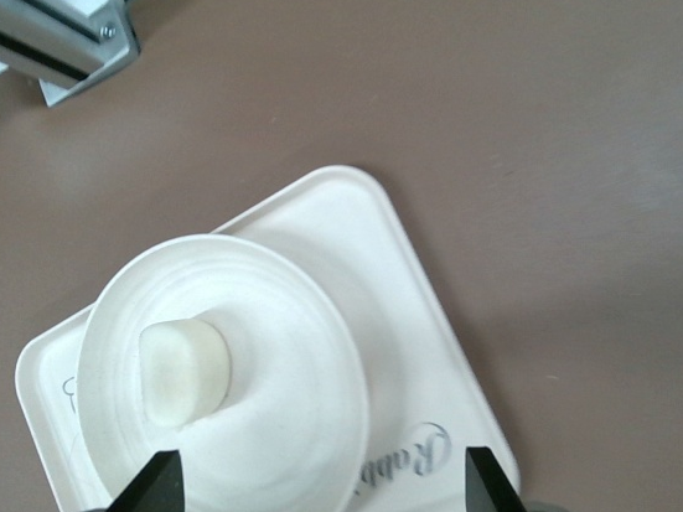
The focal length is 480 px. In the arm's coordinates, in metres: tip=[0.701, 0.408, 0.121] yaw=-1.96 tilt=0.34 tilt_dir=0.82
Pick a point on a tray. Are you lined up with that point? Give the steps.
Tray: at (422, 344)
Going straight down, the gripper lands at: (398, 388)
Offset right in the image ≈ 0.014 m
Offset up in the image ≈ 0.025 m
Image right, in the arm's axes = (cos(yaw), sin(yaw)) = (cos(-1.96), sin(-1.96)) = (-0.379, -0.925)
Image up, in the arm's axes = (-sin(yaw), cos(yaw)) = (0.925, -0.379)
Move = offset right * image right + offset up * image up = 0.014 * (-0.379, -0.925) + 0.025 * (0.925, -0.379) = (0.018, -0.022) m
Target = tip + move = (0.701, 0.408) + (0.018, -0.022) = (0.719, 0.386) m
Distance to move = sqrt(0.018^2 + (-0.022)^2) = 0.028 m
Lined up (within 0.02 m)? 0.028 >= 0.02, so no
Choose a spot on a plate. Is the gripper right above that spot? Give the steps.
Plate: at (279, 356)
Going straight down, the gripper lands at: (398, 388)
Offset right in the image ≈ -0.072 m
Offset up in the image ≈ 0.016 m
Image right, in the arm's axes = (cos(yaw), sin(yaw)) = (cos(-1.96), sin(-1.96)) = (-0.379, -0.925)
Image up, in the arm's axes = (-sin(yaw), cos(yaw)) = (0.925, -0.379)
Move = offset right * image right + offset up * image up = -0.072 * (-0.379, -0.925) + 0.016 * (0.925, -0.379) = (0.042, 0.061) m
Target = tip + move = (0.701, 0.408) + (0.042, 0.061) = (0.743, 0.469) m
Distance to move = sqrt(0.042^2 + 0.061^2) = 0.074 m
Lined up (within 0.02 m)? 0.074 >= 0.02, so no
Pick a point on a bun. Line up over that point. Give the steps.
Bun: at (184, 368)
Going straight down, the gripper lands at: (398, 388)
Offset right in the image ≈ -0.108 m
Offset up in the image ≈ 0.014 m
Image right, in the arm's axes = (cos(yaw), sin(yaw)) = (cos(-1.96), sin(-1.96)) = (-0.379, -0.925)
Image up, in the arm's axes = (-sin(yaw), cos(yaw)) = (0.925, -0.379)
Move = offset right * image right + offset up * image up = -0.108 * (-0.379, -0.925) + 0.014 * (0.925, -0.379) = (0.054, 0.095) m
Target = tip + move = (0.701, 0.408) + (0.054, 0.095) = (0.755, 0.503) m
Distance to move = sqrt(0.054^2 + 0.095^2) = 0.109 m
Already lined up (within 0.02 m)? 0.109 >= 0.02, so no
